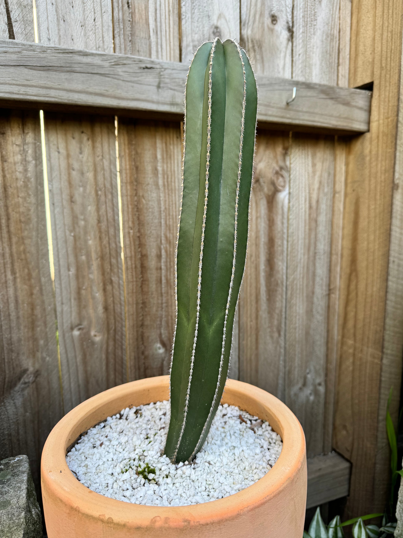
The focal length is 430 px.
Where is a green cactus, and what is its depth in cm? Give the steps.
Location: (210, 236)
Edge pixels: (190, 459), (226, 42)
Apparent size = √((226 - 190)² + (459 - 42)²) = 419 px
Actual size ≈ 54.5 cm
Distance from the camera = focal length × actual size / apparent size = 430 × 54.5 / 419 = 55.9 cm
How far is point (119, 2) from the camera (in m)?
0.779
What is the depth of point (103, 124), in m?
0.802
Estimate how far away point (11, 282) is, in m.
0.761
